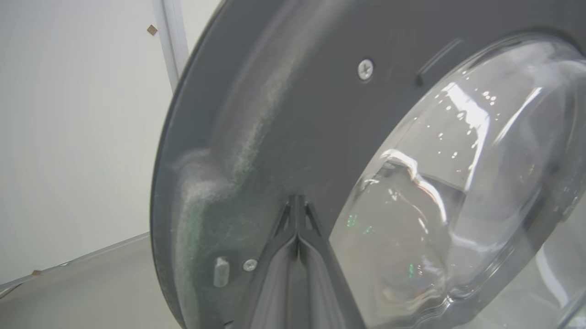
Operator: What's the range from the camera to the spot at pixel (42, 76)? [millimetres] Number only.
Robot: 409
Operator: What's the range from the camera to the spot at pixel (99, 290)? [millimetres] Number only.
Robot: 565
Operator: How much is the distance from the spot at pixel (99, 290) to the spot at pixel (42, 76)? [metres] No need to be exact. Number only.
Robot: 0.52
